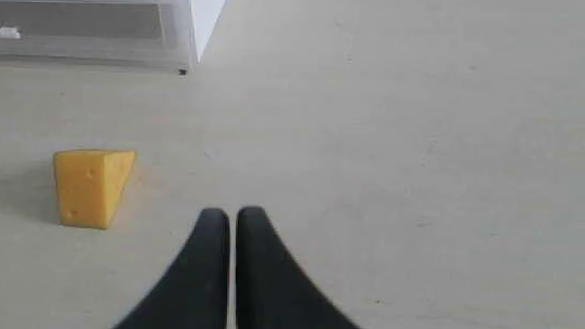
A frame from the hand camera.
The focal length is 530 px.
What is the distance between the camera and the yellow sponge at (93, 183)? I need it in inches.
13.3
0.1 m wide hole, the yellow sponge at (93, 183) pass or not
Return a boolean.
true
